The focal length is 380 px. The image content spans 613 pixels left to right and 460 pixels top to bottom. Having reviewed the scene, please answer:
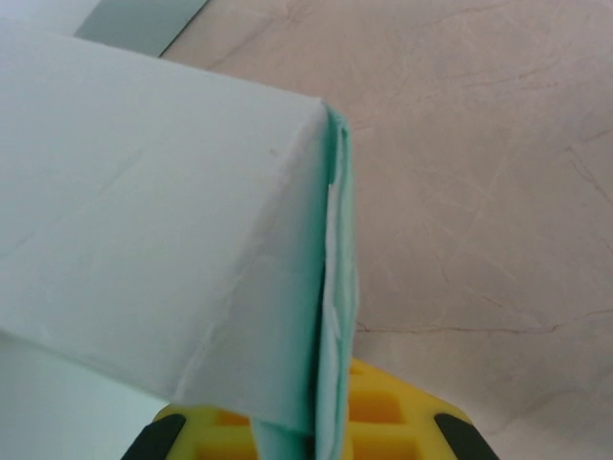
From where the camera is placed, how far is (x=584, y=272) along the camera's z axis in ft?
0.381

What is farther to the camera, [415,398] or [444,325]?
[444,325]

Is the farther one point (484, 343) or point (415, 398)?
point (484, 343)

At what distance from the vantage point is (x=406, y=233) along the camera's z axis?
0.142m

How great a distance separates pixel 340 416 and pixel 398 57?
0.142 m

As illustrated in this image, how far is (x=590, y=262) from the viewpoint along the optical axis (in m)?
0.116

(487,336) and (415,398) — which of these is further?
(487,336)

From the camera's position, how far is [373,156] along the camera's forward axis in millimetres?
152

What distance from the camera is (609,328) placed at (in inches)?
4.38

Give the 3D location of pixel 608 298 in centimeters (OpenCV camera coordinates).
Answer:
(9.3, 2.0, 11.3)

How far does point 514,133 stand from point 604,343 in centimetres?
7.2

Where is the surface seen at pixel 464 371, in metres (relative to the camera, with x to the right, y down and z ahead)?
(0.055, 0.047, 0.126)

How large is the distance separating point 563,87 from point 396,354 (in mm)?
109

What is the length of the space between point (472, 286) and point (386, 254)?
0.032 m

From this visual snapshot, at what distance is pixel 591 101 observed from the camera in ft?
0.402

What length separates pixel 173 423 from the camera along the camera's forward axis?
61 millimetres

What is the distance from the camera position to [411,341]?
13.5 cm
